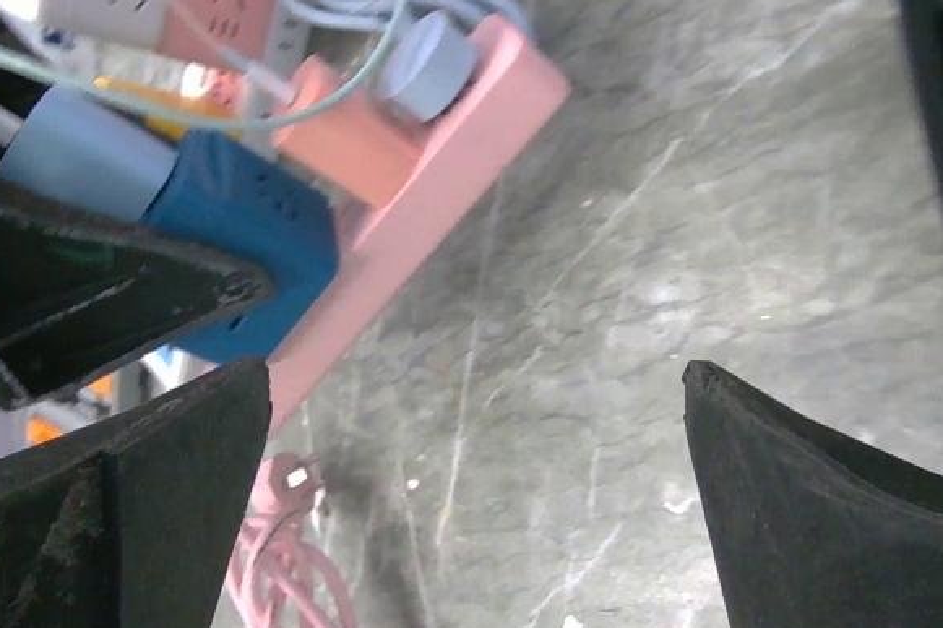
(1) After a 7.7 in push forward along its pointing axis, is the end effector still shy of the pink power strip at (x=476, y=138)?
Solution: No.
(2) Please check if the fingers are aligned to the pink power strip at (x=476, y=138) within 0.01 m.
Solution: No.
